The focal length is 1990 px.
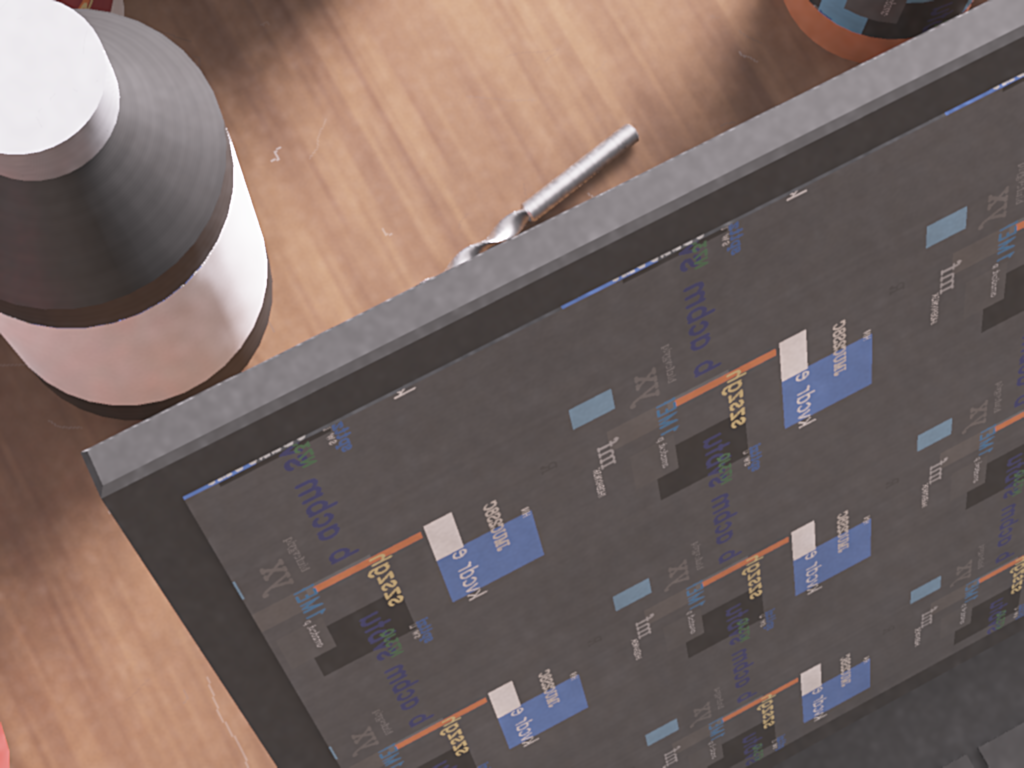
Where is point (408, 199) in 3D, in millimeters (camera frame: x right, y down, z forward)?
(-25, -45, 480)

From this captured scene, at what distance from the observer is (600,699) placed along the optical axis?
36.6 cm

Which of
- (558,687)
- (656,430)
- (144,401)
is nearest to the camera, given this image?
(656,430)

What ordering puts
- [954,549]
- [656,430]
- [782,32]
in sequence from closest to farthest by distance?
[656,430] < [954,549] < [782,32]

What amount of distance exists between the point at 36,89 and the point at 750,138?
0.14m

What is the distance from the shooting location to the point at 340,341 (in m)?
0.26

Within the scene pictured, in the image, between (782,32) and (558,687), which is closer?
(558,687)

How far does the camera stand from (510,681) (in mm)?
344

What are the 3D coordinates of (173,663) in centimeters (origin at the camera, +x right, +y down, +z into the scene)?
(-7.7, 6.3, 45.0)

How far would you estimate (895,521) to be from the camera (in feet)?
1.21

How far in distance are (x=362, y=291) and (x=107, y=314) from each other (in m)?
0.10

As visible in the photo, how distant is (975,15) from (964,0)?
0.20 meters

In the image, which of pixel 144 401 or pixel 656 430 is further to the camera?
pixel 144 401

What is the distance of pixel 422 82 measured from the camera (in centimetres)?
48.8

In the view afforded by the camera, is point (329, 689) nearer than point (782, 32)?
Yes

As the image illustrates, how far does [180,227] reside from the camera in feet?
1.25

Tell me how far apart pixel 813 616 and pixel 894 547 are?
2.1 cm

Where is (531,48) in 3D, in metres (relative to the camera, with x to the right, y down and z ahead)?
(0.005, -0.083, 0.490)

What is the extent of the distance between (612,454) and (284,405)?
6.5cm

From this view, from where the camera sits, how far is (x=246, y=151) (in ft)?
1.58

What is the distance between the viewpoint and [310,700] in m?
0.32

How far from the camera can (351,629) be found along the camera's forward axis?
1.002 ft

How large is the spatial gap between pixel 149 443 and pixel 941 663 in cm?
23.5
